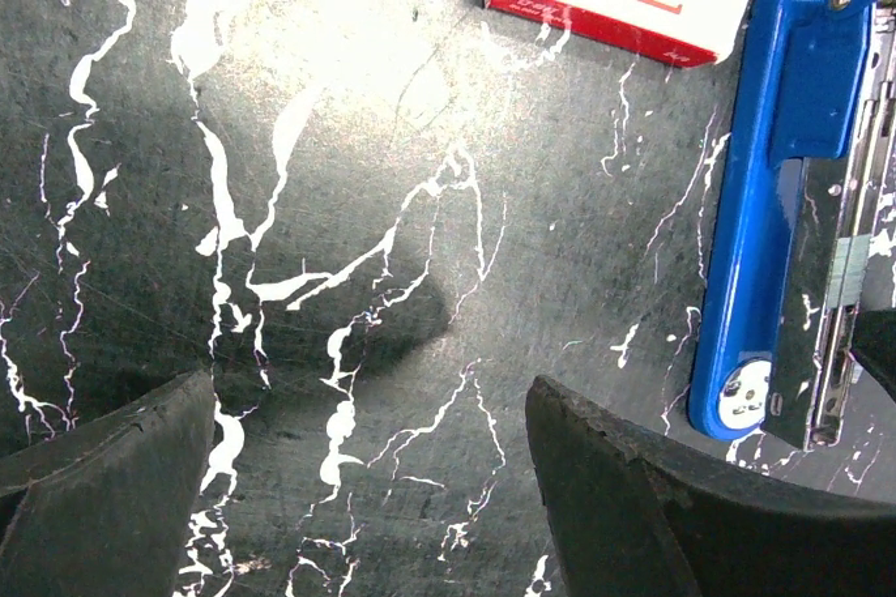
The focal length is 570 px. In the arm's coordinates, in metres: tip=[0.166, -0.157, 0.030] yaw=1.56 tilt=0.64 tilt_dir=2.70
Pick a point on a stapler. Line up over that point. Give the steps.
Stapler: pixel (827, 46)
Spot straight below the gripper: (349, 362)
Error right in the picture ~ 0.130 m
Error up in the picture ~ 0.086 m
Picture right, in the arm's axes = (cos(yaw), sin(yaw)) = (cos(1.56), sin(1.56)) = (0.011, 1.000)
Picture up, in the arm's axes = (-sin(yaw), cos(yaw)) = (-1.000, 0.011)
Move = error right * picture right + error up * picture up = 0.130 * (0.011, 1.000) + 0.086 * (-1.000, 0.011) = (-0.085, 0.131) m
New position = tip + move = (0.166, -0.157) + (-0.085, 0.131) = (0.081, -0.026) m
Length of the move = sqrt((-0.085)**2 + 0.131**2) = 0.156 m
Lined up before moving (within 0.02 m)? 0.156 >= 0.02, so no
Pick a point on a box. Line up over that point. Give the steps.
Box: pixel (681, 32)
Spot straight below the gripper: (349, 362)
Error right in the picture ~ 0.085 m
Error up in the picture ~ 0.089 m
Picture right, in the arm's axes = (cos(yaw), sin(yaw)) = (cos(1.56), sin(1.56)) = (0.011, 1.000)
Picture up, in the arm's axes = (-sin(yaw), cos(yaw)) = (-1.000, 0.011)
Move = error right * picture right + error up * picture up = 0.085 * (0.011, 1.000) + 0.089 * (-1.000, 0.011) = (-0.088, 0.086) m
New position = tip + move = (0.166, -0.157) + (-0.088, 0.086) = (0.078, -0.071) m
Length of the move = sqrt((-0.088)**2 + 0.086**2) = 0.123 m
Lined up before moving (within 0.02 m)? 0.123 >= 0.02, so no
